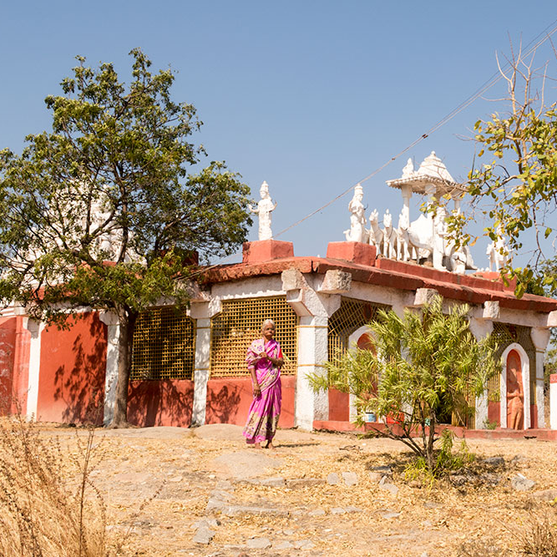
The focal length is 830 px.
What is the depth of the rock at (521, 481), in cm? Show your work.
Opposite edges: (510, 482), (534, 482)
Physical span ≈ 27.0 cm
Span in pixels = 534 - 510 = 24 px
Depth = focal length * physical span / span in pixels = 830 * 27.0 / 24 = 933.8 cm
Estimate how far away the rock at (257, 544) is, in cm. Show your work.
Opposite edges: (246, 543), (271, 543)
Physical span ≈ 21.2 cm
Span in pixels = 271 - 246 = 25 px
Depth = focal length * physical span / span in pixels = 830 * 21.2 / 25 = 703.8 cm
